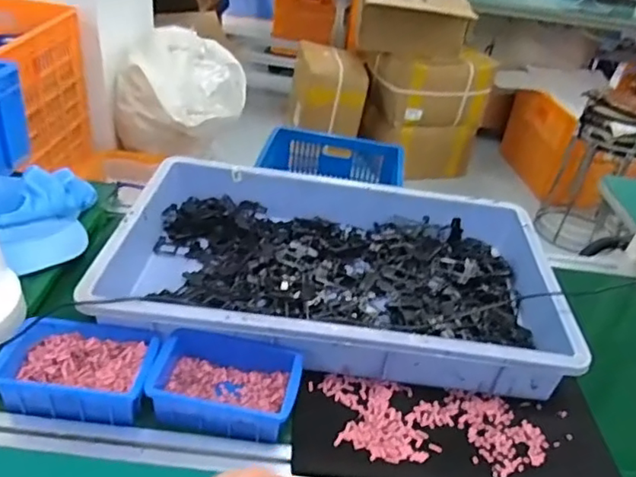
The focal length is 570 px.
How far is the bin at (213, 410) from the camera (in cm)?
60.5
